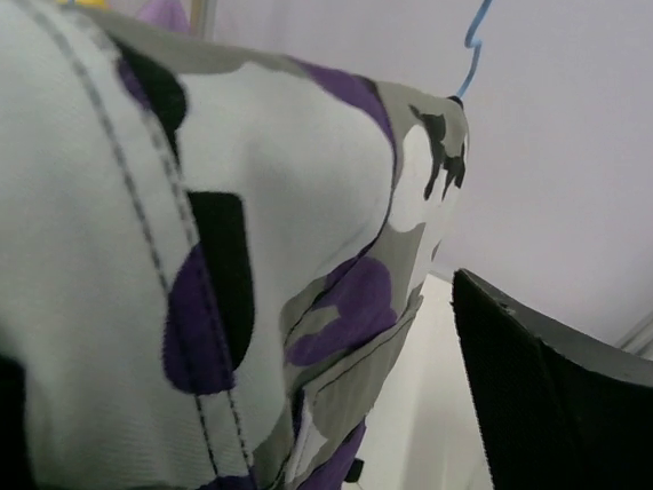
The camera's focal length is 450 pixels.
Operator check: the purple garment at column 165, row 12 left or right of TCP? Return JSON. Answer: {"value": "left"}
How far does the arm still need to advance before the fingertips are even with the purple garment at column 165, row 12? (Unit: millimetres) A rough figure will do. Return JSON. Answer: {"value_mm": 376}
